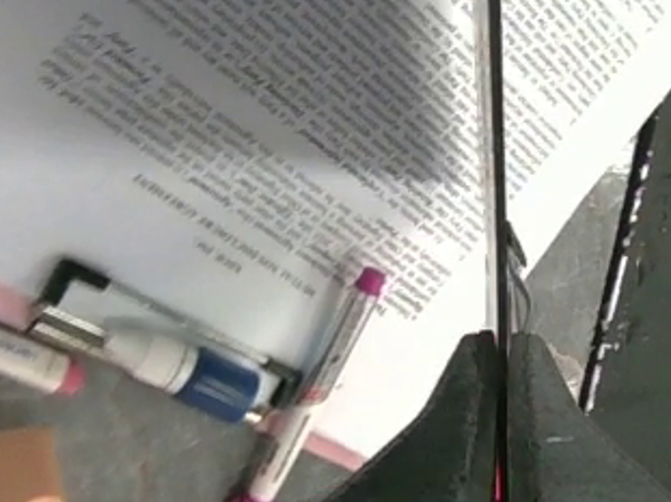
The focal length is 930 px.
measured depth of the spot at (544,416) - 0.10 m
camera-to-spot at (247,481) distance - 0.38 m
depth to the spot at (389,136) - 0.34 m
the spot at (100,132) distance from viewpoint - 0.30 m
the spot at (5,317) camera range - 0.32 m
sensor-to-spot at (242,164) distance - 0.32 m
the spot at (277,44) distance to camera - 0.31 m
